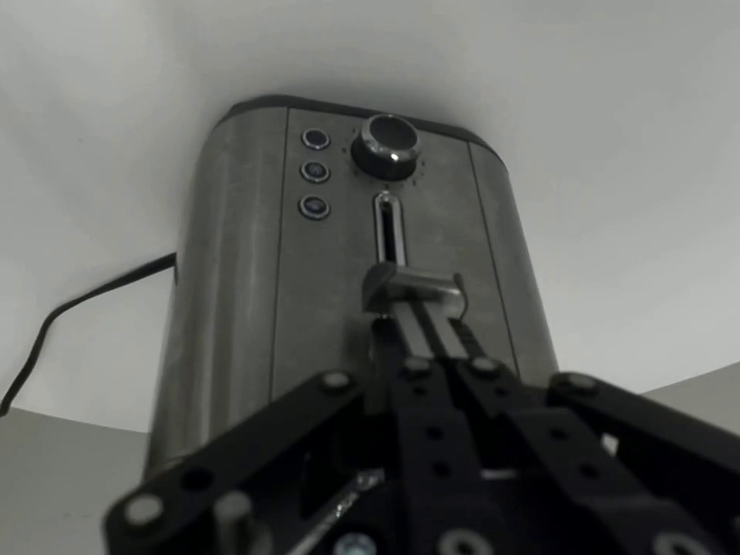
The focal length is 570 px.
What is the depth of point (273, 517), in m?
0.100
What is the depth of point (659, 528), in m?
0.075
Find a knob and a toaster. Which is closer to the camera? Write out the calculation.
Knob: at (388, 146), depth ~ 22.1 cm
Toaster: at (228, 255), depth ~ 19.8 cm
Compare the depths: 19.8 < 22.1
Closer: toaster
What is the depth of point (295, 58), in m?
0.253
